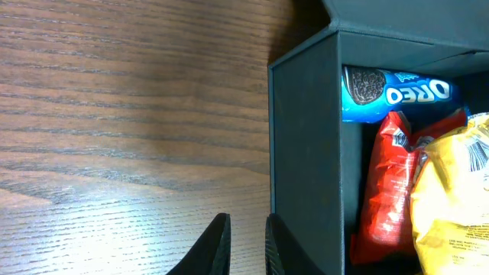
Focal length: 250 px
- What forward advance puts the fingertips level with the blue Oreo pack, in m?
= 0.121
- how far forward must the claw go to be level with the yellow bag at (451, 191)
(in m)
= 0.075
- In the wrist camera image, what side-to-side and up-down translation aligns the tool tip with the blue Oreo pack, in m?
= 0.106 right; 0.019 up
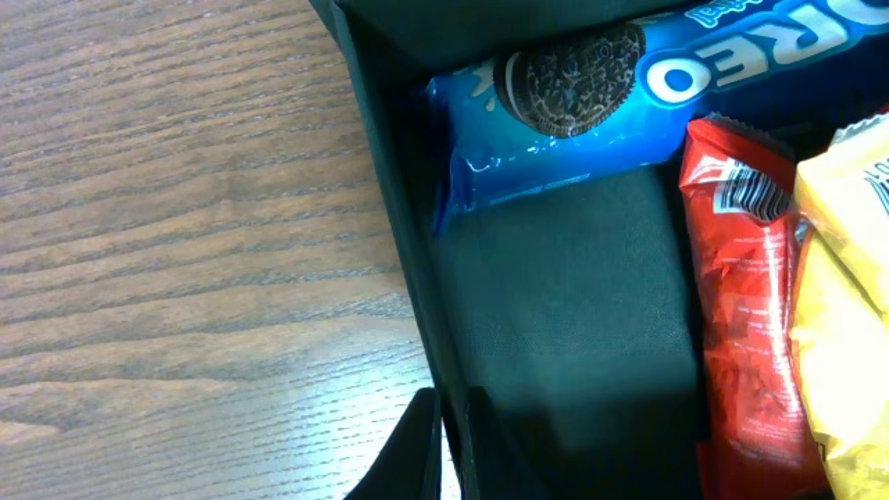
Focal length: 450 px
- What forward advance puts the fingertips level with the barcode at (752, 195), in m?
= 0.048
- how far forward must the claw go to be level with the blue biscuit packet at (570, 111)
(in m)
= 0.057
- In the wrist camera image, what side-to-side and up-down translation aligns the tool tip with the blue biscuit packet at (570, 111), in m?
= 0.034 right; 0.052 up
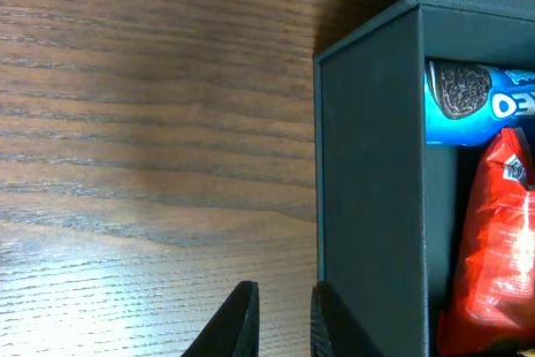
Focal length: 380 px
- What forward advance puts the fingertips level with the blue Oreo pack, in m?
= 0.113
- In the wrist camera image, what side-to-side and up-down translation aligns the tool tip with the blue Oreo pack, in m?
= 0.101 right; 0.021 up
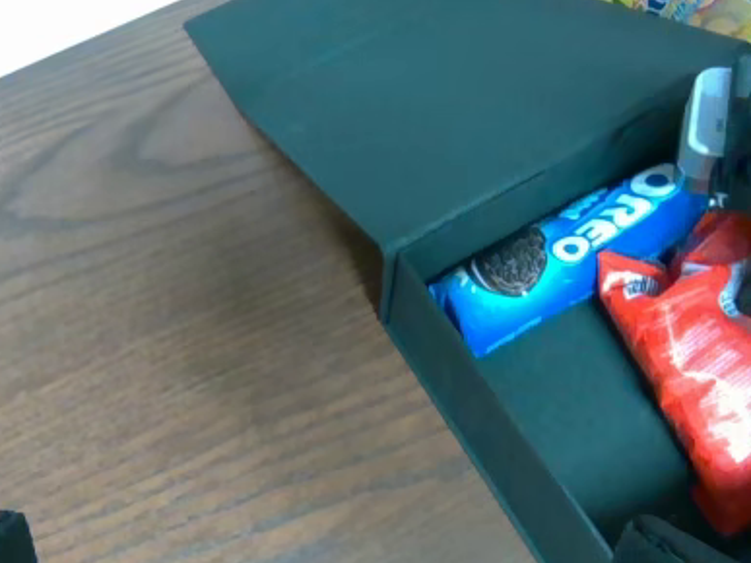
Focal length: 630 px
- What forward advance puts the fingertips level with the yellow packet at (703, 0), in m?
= 0.306
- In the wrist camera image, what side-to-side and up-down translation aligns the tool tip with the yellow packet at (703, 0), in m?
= 0.207 right; 0.080 up
